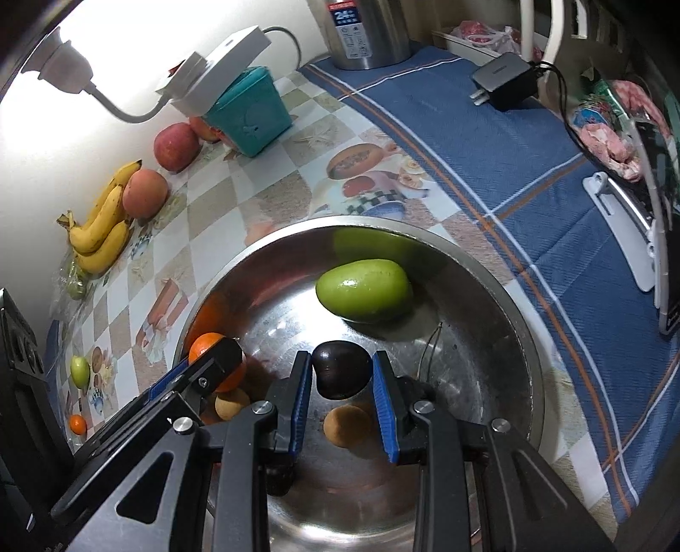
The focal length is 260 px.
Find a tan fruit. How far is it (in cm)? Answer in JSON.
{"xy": [347, 426], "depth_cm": 12.9}
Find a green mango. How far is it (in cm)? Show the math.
Position in the image: (364, 290)
Edges: (318, 300), (411, 284)
Span in pixels = √((411 - 318)² + (300 - 284)²) = 94 px
True span ≈ 5.4 cm
Distance = focal length × true span / span in pixels = 260 × 5.4 / 94 = 14.9 cm
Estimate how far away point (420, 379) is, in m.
0.142
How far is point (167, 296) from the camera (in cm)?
23.1
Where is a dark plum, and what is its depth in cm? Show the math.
Position in the image: (341, 370)
Edges: (316, 374), (372, 362)
Span in pixels = √((372 - 316)² + (374 - 362)²) = 57 px
True span ≈ 2.7 cm
Distance = focal length × true span / span in pixels = 260 × 2.7 / 57 = 12.3 cm
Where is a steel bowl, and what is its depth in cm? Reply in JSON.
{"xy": [467, 304], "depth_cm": 13.7}
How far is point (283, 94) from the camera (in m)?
0.297
